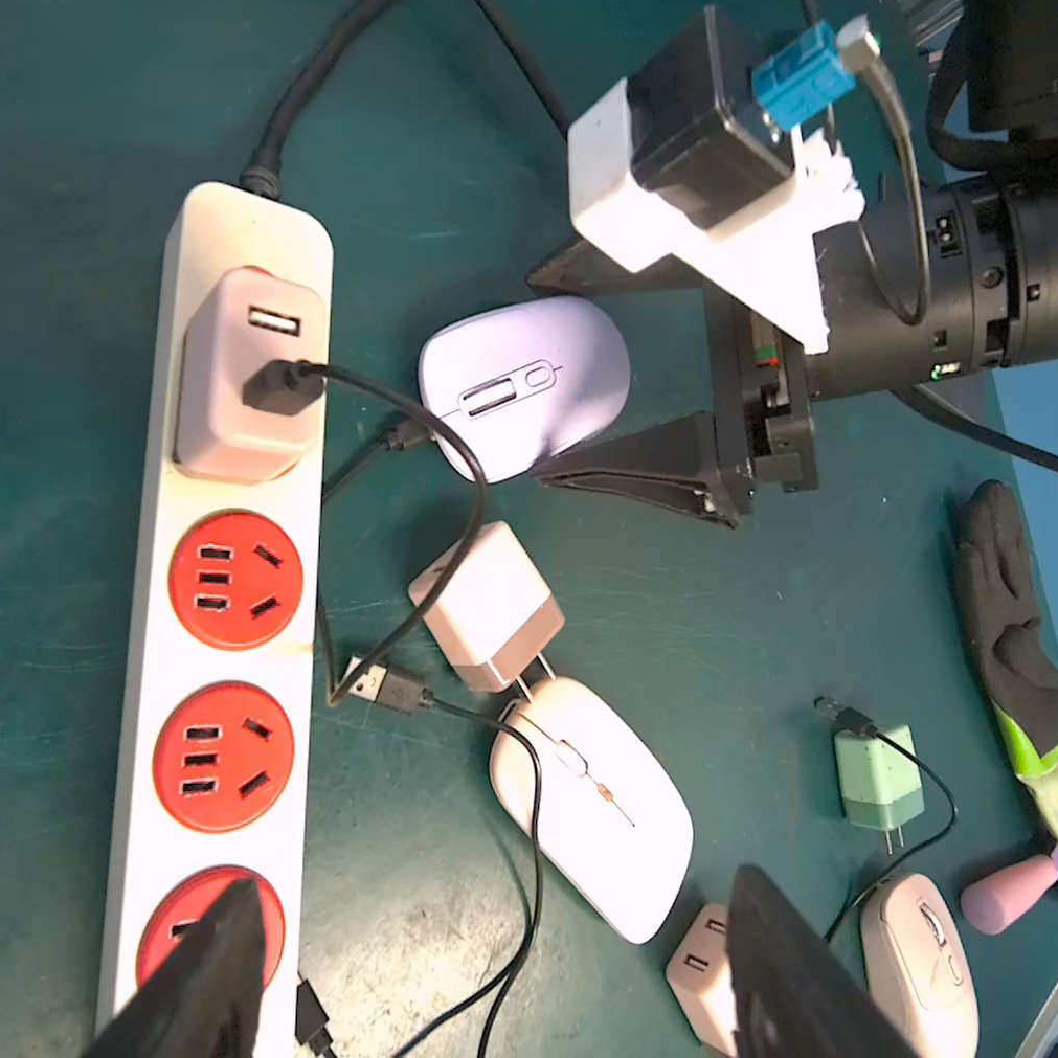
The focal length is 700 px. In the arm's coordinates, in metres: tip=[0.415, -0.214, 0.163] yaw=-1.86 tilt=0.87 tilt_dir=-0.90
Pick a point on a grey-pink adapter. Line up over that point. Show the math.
Grey-pink adapter: pixel (243, 380)
Where the gripper would land: (253, 762)
Error right in the image ≈ -0.021 m
Error up in the image ≈ 0.085 m
Image right, in the arm's axes = (cos(yaw), sin(yaw)) = (cos(-1.86), sin(-1.86)) = (-0.285, -0.958)
Image up, in the arm's axes = (-sin(yaw), cos(yaw)) = (0.958, -0.285)
Move = error right · image right + error up · image up = -0.021 · (-0.285, -0.958) + 0.085 · (0.958, -0.285) = (0.087, -0.004) m
Goal = tip + move = (0.415, -0.214) + (0.087, -0.004) = (0.502, -0.218) m
Distance to move = √(0.087² + (-0.004)²) = 0.087 m
Already lined up (within 0.02 m)? 0.087 ≥ 0.02, so no
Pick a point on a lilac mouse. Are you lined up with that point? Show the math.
Lilac mouse: pixel (521, 383)
Where the gripper would land: (253, 762)
Error right in the image ≈ 0.089 m
Error up in the image ≈ 0.118 m
Image right, in the arm's axes = (cos(yaw), sin(yaw)) = (cos(-1.86), sin(-1.86)) = (-0.285, -0.958)
Image up, in the arm's axes = (-sin(yaw), cos(yaw)) = (0.958, -0.285)
Move = error right · image right + error up · image up = 0.089 · (-0.285, -0.958) + 0.118 · (0.958, -0.285) = (0.088, -0.119) m
Goal = tip + move = (0.415, -0.214) + (0.088, -0.119) = (0.503, -0.333) m
Distance to move = √(0.088² + (-0.119)²) = 0.148 m
Lined up (within 0.02 m)? 0.148 ≥ 0.02, so no
